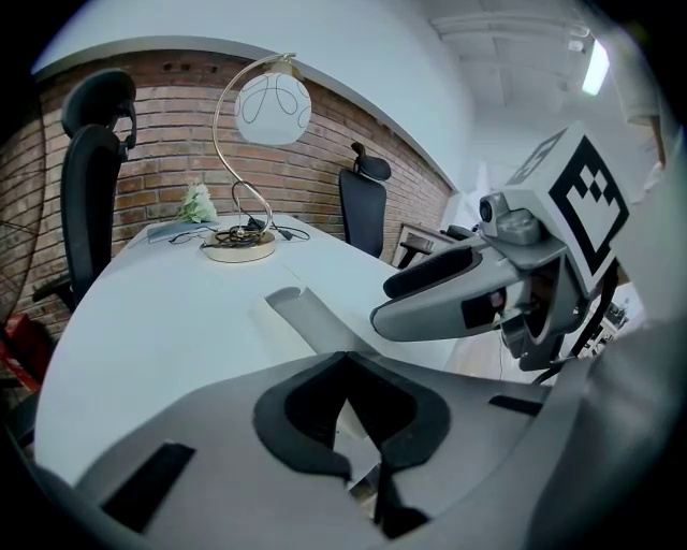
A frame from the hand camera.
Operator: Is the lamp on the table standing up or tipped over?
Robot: Standing upright
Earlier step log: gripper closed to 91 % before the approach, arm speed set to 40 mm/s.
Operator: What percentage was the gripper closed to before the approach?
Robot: It was closed to 91 %.
Operator: Looking at this photo, would you say the spot at 412,198 is nearer to the camera than the spot near 306,321? (yes/no)
Robot: No.
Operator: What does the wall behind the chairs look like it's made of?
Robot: Reddish-brown brick
Operator: Find the distance between the spot at 269,332 and the camera. I need it in m. Number only.
Robot: 0.158
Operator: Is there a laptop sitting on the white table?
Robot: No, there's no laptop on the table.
